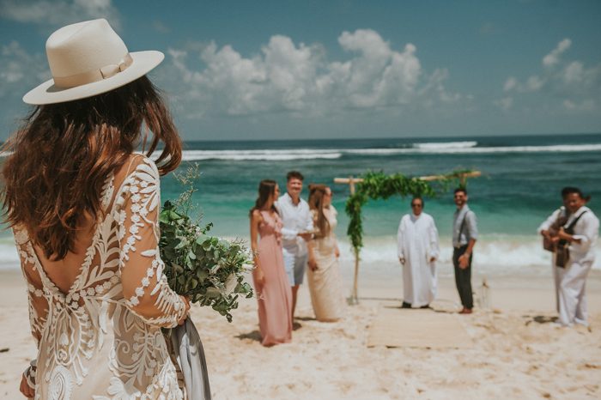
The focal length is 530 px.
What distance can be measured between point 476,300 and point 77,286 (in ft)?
28.0

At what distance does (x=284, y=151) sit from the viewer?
6122cm

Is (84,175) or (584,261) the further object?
(584,261)

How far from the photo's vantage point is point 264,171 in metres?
39.6

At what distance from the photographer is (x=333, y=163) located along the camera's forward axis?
4494 centimetres

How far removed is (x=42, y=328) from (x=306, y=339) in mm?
5599

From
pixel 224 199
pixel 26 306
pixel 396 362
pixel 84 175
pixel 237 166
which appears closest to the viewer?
pixel 84 175

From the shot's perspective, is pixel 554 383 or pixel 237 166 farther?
pixel 237 166

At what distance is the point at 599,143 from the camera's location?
2677 inches

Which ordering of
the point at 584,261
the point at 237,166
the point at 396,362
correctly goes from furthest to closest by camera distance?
the point at 237,166, the point at 584,261, the point at 396,362

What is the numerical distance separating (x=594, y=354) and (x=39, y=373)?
640cm

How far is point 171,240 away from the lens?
197cm

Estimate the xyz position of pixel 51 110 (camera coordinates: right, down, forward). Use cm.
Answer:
(-78, -28, 168)

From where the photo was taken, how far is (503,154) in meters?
51.0

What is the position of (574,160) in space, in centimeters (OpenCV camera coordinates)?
(2243, -326, 4366)

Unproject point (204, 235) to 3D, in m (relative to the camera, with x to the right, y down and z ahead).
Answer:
(-0.37, 0.14, 2.04)

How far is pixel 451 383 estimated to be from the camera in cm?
552

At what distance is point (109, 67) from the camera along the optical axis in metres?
1.68

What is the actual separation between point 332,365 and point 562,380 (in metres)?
2.43

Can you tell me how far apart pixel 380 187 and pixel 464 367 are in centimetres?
409

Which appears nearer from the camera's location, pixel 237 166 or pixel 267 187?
pixel 267 187

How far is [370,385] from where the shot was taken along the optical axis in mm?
5484

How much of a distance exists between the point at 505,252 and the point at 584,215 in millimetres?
8812
